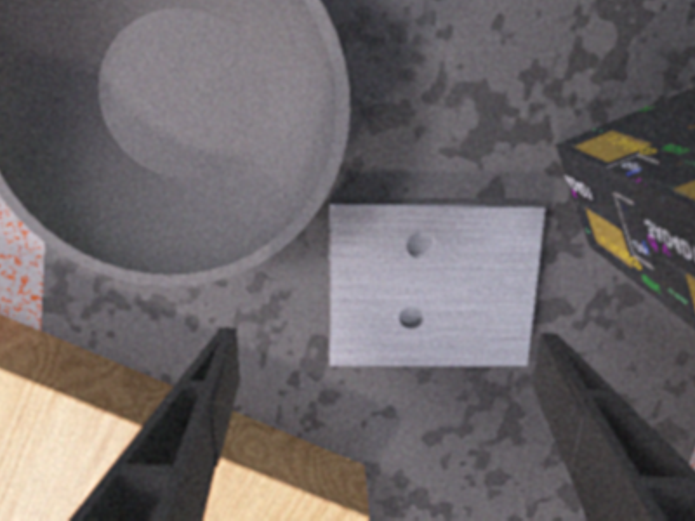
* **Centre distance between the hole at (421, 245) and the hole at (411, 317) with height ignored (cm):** 2.4 cm
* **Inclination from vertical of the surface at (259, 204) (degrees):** 38°
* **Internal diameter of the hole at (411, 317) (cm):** 0.8 cm
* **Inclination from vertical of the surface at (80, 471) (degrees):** 90°
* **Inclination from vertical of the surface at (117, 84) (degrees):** 90°
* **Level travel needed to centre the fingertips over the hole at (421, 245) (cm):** 1.9 cm
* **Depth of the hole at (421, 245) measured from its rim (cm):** 0.5 cm
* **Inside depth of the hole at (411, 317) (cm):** 0.5 cm
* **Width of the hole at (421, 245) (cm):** 0.9 cm
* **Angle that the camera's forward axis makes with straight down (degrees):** 21°
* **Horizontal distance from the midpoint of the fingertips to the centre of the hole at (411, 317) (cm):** 1.7 cm
